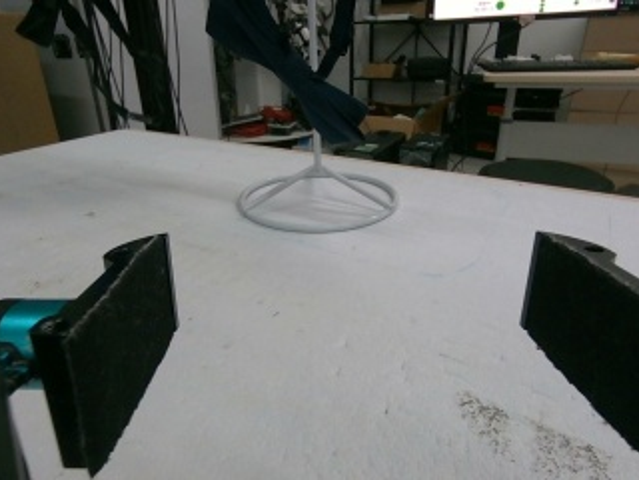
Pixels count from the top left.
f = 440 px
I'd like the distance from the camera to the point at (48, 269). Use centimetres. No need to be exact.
28 cm
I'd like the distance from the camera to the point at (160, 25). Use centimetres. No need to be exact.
137 cm
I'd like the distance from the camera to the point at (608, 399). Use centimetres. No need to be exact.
7 cm
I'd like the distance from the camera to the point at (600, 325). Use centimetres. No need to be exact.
8 cm
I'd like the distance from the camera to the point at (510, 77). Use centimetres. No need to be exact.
128 cm
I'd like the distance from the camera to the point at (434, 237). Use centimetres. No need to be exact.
31 cm
